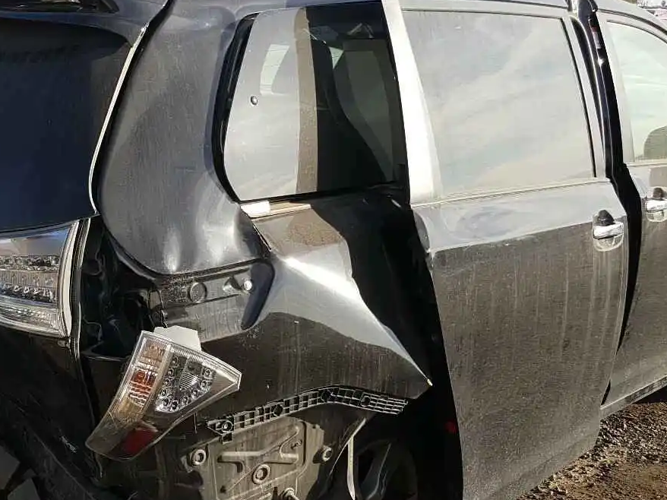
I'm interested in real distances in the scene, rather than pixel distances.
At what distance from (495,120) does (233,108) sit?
3.60 ft

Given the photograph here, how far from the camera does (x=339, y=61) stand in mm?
2857

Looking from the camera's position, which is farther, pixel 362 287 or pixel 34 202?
pixel 362 287

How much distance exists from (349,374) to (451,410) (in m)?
0.47

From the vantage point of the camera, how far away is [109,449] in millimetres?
2273

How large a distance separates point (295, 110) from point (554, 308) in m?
1.13

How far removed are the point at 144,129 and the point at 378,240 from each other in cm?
75

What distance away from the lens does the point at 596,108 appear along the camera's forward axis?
3822 millimetres

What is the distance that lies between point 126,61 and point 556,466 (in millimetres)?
2039

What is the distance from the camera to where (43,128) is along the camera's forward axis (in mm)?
2335

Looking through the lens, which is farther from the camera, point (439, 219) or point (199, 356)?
point (439, 219)

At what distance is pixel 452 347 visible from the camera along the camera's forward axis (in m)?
2.89

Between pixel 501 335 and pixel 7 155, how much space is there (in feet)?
4.95

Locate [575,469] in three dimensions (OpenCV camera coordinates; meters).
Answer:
(1.05, 0.96, 4.69)

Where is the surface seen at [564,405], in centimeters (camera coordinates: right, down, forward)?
(75, 51, 348)

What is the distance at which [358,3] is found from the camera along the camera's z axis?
290cm

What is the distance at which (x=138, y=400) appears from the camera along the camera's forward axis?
220 cm

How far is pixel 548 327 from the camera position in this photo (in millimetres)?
3299

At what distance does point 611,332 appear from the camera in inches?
143

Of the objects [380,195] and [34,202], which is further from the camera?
[380,195]

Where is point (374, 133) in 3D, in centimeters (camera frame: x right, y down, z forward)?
(11, -32, 292)
